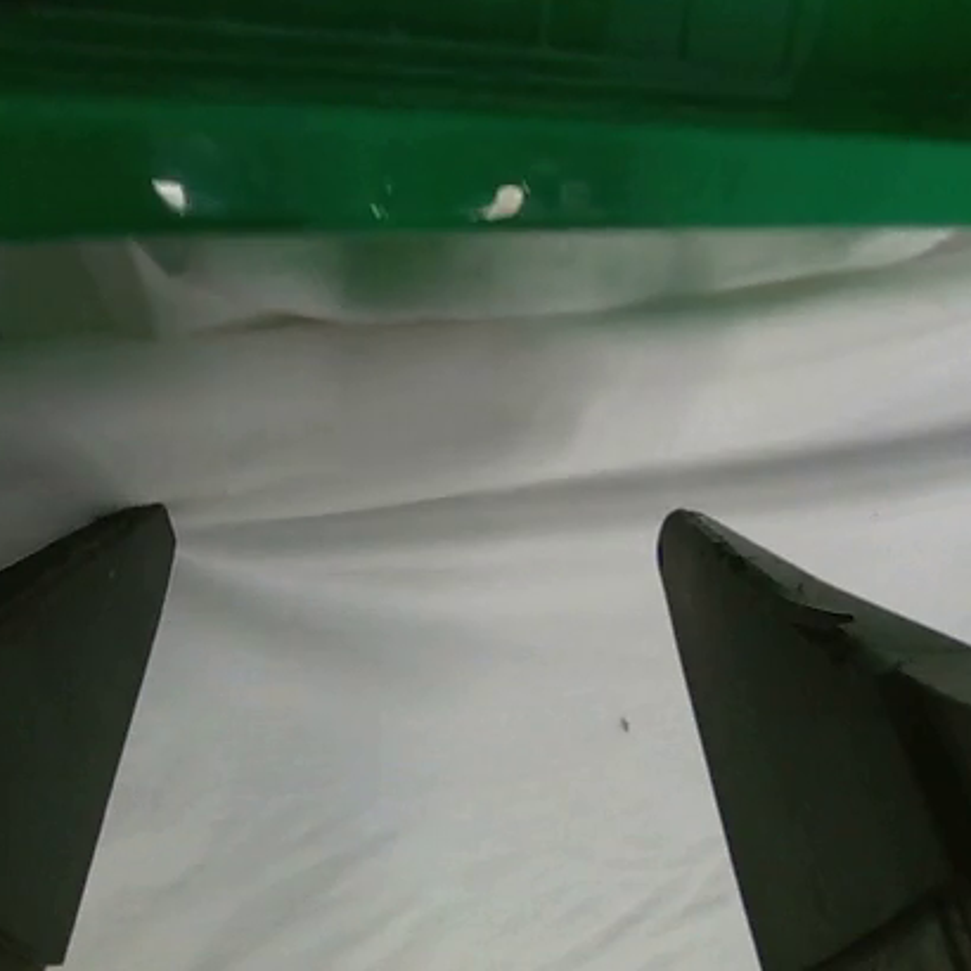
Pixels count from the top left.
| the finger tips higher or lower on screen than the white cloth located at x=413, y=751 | higher |
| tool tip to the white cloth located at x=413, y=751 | 7.1 cm |
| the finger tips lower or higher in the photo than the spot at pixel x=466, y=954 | higher |
